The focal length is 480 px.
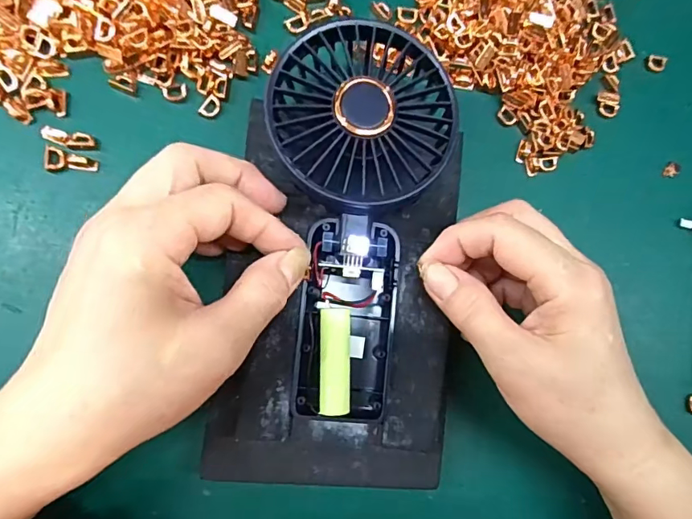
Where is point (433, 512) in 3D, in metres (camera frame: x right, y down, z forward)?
(0.050, 0.143, 0.252)

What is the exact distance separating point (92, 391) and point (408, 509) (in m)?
0.17

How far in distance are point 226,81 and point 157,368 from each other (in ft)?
0.55

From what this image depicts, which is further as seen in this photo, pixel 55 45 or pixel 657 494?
pixel 55 45

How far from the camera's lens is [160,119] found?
0.911ft

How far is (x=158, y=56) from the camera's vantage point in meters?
0.27

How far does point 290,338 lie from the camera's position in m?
0.23

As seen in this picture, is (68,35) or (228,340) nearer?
(228,340)

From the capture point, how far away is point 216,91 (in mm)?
276

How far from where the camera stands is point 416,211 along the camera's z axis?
0.27 m

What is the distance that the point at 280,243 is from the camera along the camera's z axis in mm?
220

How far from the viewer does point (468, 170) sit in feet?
0.91

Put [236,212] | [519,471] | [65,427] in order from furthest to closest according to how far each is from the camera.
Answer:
[519,471]
[236,212]
[65,427]

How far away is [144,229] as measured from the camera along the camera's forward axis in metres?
0.18

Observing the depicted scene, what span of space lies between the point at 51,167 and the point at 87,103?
1.52 inches

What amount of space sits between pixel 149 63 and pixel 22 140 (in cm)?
7.3

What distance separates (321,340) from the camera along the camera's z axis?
0.23m

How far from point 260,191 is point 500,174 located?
14.2cm

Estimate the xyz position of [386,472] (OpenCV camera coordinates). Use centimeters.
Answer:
(2.1, 10.8, 23.1)

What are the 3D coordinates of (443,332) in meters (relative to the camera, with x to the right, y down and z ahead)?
(0.050, 0.037, 0.233)

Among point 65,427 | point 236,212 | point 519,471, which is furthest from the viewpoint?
point 519,471

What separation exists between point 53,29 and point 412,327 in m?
0.23

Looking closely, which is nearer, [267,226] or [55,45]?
[267,226]
